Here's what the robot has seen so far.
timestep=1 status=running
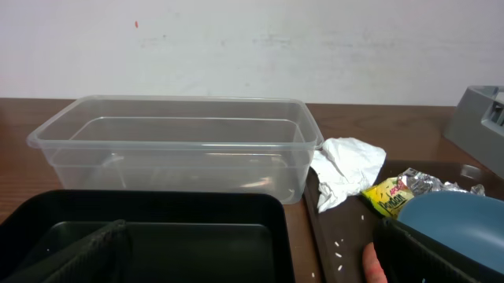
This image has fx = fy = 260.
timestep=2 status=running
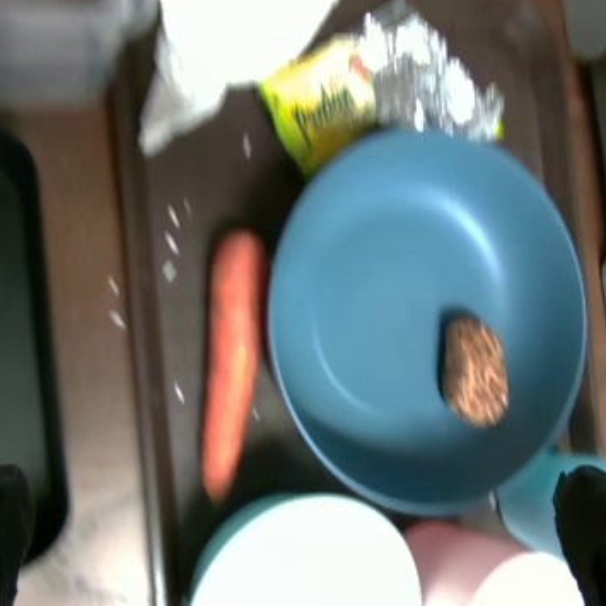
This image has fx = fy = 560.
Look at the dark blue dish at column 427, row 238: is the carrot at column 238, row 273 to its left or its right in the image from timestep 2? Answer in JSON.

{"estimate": "left"}

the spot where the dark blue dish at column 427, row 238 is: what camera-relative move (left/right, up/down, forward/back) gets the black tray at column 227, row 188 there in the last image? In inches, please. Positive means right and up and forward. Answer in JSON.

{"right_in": 4.7, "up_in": -0.9, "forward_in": 1.7}

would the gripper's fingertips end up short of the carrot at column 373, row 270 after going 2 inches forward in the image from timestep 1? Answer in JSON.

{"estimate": true}

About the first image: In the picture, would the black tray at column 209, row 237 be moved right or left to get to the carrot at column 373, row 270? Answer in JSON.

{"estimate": "right"}

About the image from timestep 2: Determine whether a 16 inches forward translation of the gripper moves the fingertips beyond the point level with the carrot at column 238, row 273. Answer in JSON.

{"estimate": true}

